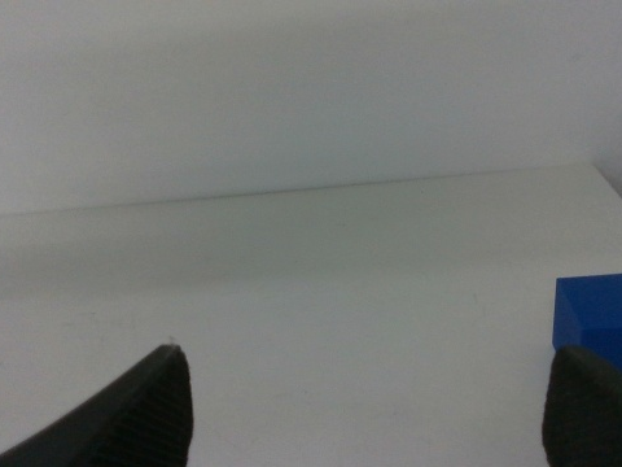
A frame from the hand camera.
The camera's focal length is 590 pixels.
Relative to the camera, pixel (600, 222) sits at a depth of 20.1 inches.
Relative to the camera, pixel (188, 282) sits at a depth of 19.9 inches.
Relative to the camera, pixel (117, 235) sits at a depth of 23.3 inches.
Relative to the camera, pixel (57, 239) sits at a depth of 23.7 inches.
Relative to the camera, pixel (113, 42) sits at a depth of 23.6 inches.
